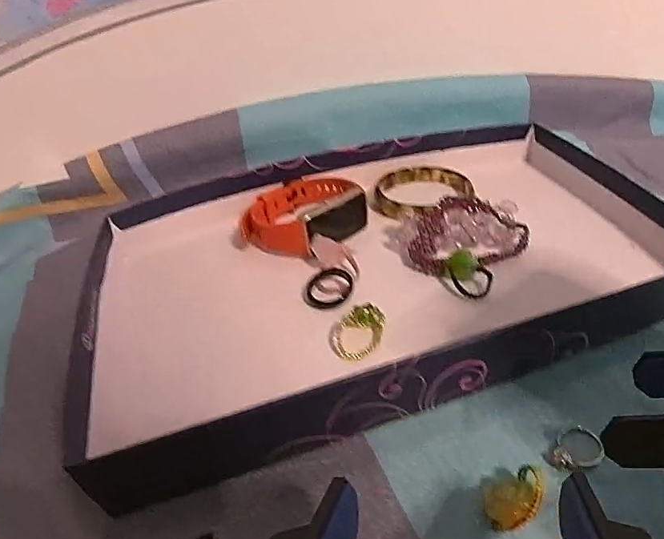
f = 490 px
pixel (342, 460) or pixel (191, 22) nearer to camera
I'd say pixel (342, 460).
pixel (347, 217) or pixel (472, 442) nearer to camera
I'd say pixel (472, 442).
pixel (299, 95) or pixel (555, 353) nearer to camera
I'd say pixel (555, 353).
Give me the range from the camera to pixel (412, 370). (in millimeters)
I'd estimate 155mm.
